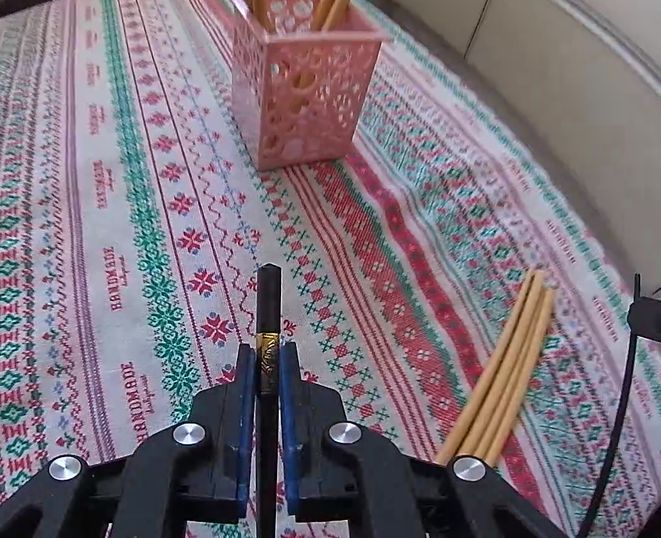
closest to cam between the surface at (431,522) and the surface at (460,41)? the surface at (431,522)
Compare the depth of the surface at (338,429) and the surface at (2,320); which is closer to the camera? the surface at (338,429)
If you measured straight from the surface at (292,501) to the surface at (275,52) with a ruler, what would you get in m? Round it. about 0.22 m
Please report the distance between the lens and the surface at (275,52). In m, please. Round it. about 0.21 m
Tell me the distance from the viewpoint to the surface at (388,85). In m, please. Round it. about 0.35 m
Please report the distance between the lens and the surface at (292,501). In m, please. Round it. about 0.07 m
